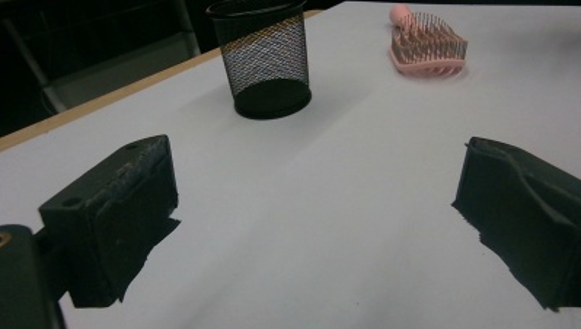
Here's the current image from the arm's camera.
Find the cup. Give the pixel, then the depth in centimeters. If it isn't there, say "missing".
column 264, row 54, 27.7 centimetres
